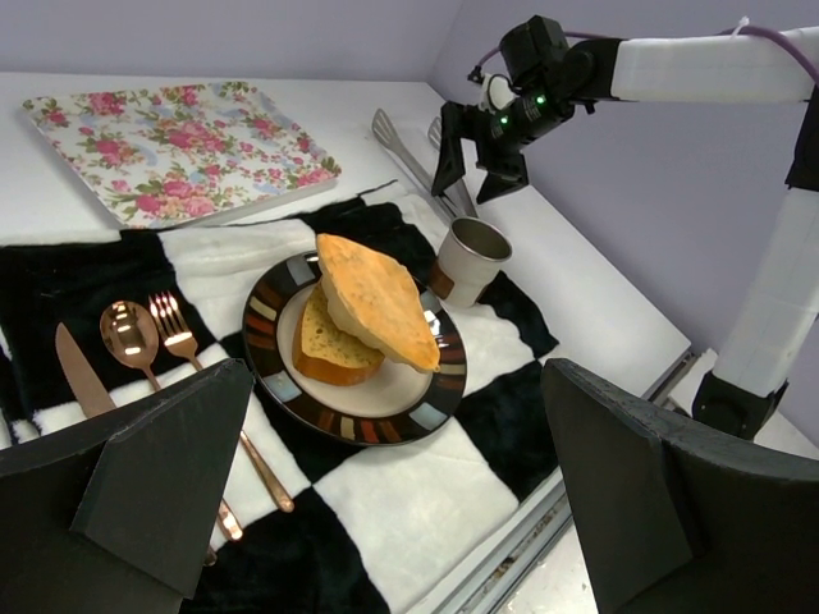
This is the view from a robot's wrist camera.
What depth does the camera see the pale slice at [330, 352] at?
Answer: 44.2cm.
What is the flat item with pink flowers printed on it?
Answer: A floral tray
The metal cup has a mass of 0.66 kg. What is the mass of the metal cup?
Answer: 0.66 kg
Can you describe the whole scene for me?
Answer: A white table is partly covered by a fluffy black and white checked cloth, with a plate of bread in the middle and copper-coloured cutlery to its left. A floral tray lies at the back, and a metal cup and some metal utensils are on the right. Another robot arm with a black gripper reaches in from the right, and dark gripper fingers show at the bottom of the view.
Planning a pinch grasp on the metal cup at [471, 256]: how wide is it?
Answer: 7.0cm.
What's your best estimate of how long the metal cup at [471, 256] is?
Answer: 10.4cm.
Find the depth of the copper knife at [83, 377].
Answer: 36.0cm.
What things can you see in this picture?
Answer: There is a plate with two pieces of bread, a knife, a spoon, a fork, a metal cup, a floral tray, metal utensils, a black and white cloth, and a robot arm.
